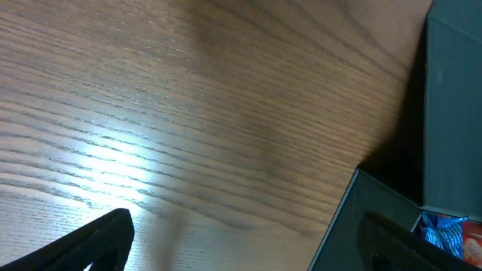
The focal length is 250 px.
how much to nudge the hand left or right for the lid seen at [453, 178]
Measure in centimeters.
Right: 18.0 centimeters.
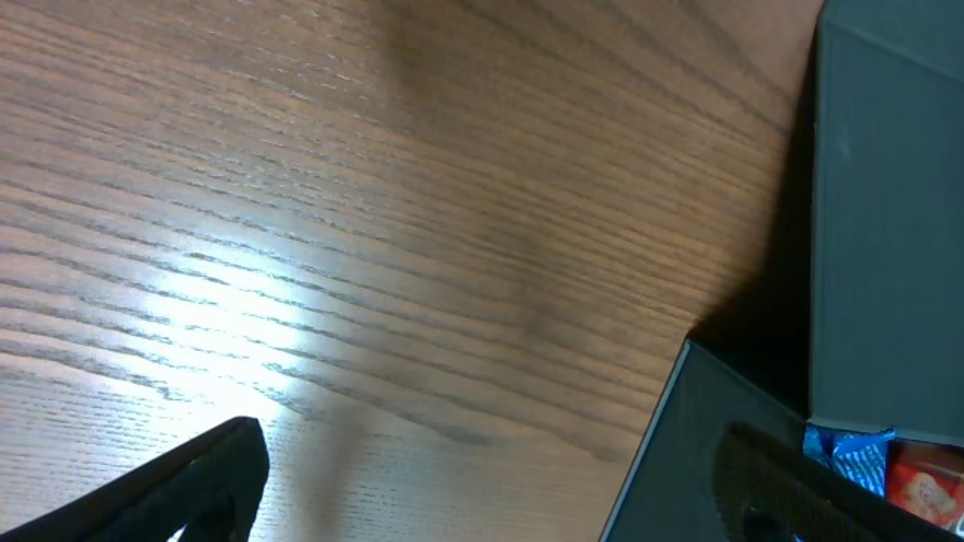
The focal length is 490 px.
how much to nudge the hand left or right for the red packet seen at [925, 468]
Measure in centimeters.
Right: 22.9 centimeters.
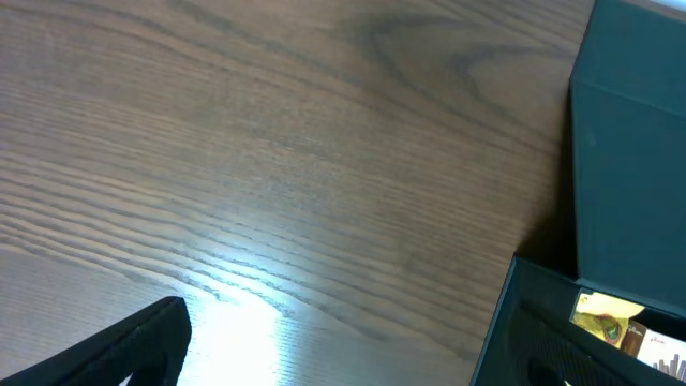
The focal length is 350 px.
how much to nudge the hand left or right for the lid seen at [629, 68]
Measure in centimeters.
Right: 25.2 centimeters.
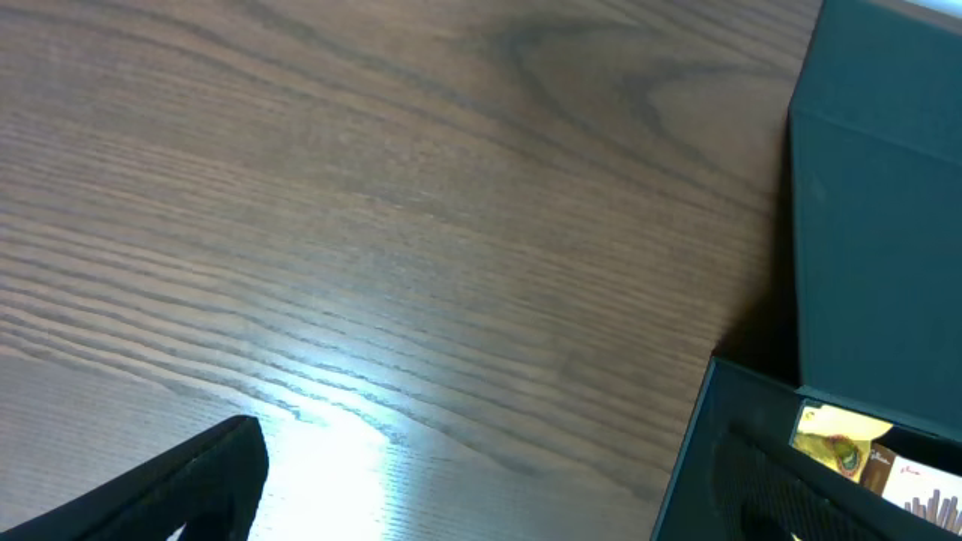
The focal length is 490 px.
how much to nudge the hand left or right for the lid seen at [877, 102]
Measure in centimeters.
Right: 25.1 centimeters.
